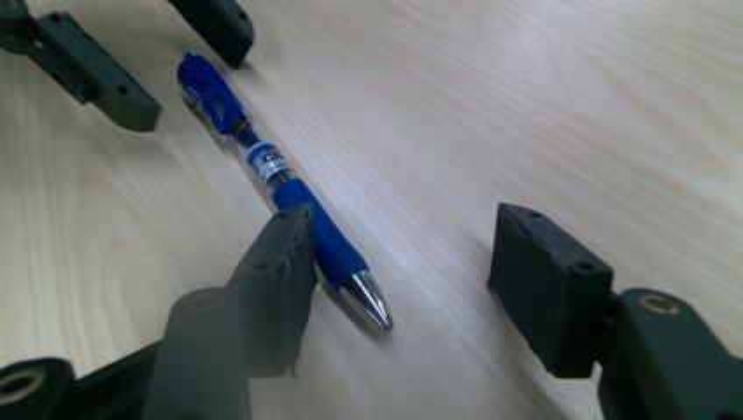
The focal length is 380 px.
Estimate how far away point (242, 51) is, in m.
0.160
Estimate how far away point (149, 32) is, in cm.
19.3
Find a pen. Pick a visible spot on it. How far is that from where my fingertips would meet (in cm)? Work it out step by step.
Where the fingertips would meet: pixel (401, 231), depth ≈ 11.2 cm
Pen: pixel (342, 265), depth ≈ 9.9 cm
Ahead = object depth - fingertip depth = 9.9 - 11.2 = -1.3 cm
Right of the fingertips ≈ -1.6 cm
Down from the fingertips ≈ 0.8 cm
Distance = √(ahead² + right² + down²) = √((-1.3)² + (-1.6)² + 0.8²) = 2.2 cm
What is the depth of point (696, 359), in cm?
5.2
